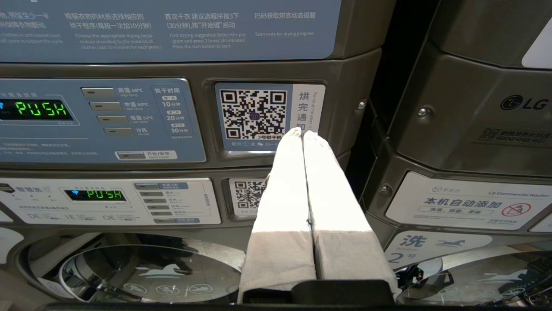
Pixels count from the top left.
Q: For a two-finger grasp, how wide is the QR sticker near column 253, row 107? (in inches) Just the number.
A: 2.4
